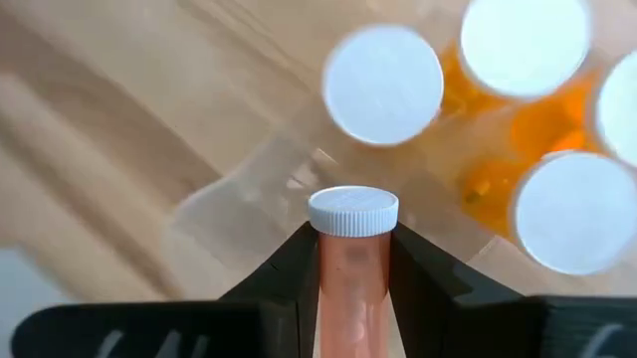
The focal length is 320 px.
**How wide does the white cap @ (383, 85) measure?
A) 0.026 metres B) 0.043 metres**
B)

**Camera-wise, the white cap @ (383, 85) or the small bottle @ (352, 210), which is closer?
A) the white cap B) the small bottle**
B)

**If you stretched a string from the white cap @ (383, 85) straight to the small bottle @ (352, 210), how long would it be?
A) 0.052 metres B) 0.082 metres**
A)

